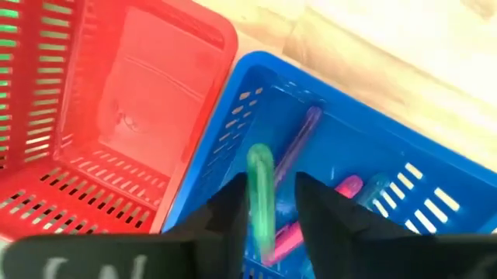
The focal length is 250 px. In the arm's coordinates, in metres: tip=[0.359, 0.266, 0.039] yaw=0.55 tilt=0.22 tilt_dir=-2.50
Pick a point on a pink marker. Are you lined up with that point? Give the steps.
Pink marker: pixel (289, 241)
Going straight down, the gripper lands at: (284, 146)
Error right in the image ~ 0.007 m
Error up in the image ~ -0.064 m
Image right, in the arm's axes = (cos(yaw), sin(yaw)) = (cos(0.55), sin(0.55)) = (0.853, 0.523)
Image up, in the arm's axes = (-sin(yaw), cos(yaw)) = (-0.523, 0.853)
Move = error right * image right + error up * image up = 0.007 * (0.853, 0.523) + (-0.064) * (-0.523, 0.853) = (0.039, -0.051) m
Goal = tip + move = (0.359, 0.266) + (0.039, -0.051) = (0.398, 0.215) m
Distance to move = sqrt(0.039**2 + (-0.051)**2) = 0.064 m
Lined up (within 0.02 m)? 0.064 >= 0.02, so no
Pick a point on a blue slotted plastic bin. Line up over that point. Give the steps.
Blue slotted plastic bin: pixel (352, 130)
Going straight down, the gripper lands at: (284, 146)
Error right in the image ~ 0.037 m
Error up in the image ~ 0.011 m
Image right, in the arm's axes = (cos(yaw), sin(yaw)) = (cos(0.55), sin(0.55)) = (0.853, 0.523)
Image up, in the arm's axes = (-sin(yaw), cos(yaw)) = (-0.523, 0.853)
Move = error right * image right + error up * image up = 0.037 * (0.853, 0.523) + 0.011 * (-0.523, 0.853) = (0.026, 0.029) m
Goal = tip + move = (0.359, 0.266) + (0.026, 0.029) = (0.385, 0.295) m
Distance to move = sqrt(0.026**2 + 0.029**2) = 0.039 m
Lined up before moving (within 0.02 m)? 0.039 >= 0.02, so no
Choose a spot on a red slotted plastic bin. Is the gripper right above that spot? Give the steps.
Red slotted plastic bin: pixel (116, 64)
Going straight down, the gripper lands at: (284, 146)
Error right in the image ~ -0.103 m
Error up in the image ~ 0.047 m
Image right, in the arm's axes = (cos(yaw), sin(yaw)) = (cos(0.55), sin(0.55)) = (0.853, 0.523)
Image up, in the arm's axes = (-sin(yaw), cos(yaw)) = (-0.523, 0.853)
Move = error right * image right + error up * image up = -0.103 * (0.853, 0.523) + 0.047 * (-0.523, 0.853) = (-0.112, -0.014) m
Goal = tip + move = (0.359, 0.266) + (-0.112, -0.014) = (0.247, 0.252) m
Distance to move = sqrt((-0.112)**2 + (-0.014)**2) = 0.113 m
Lined up (within 0.02 m)? 0.113 >= 0.02, so no
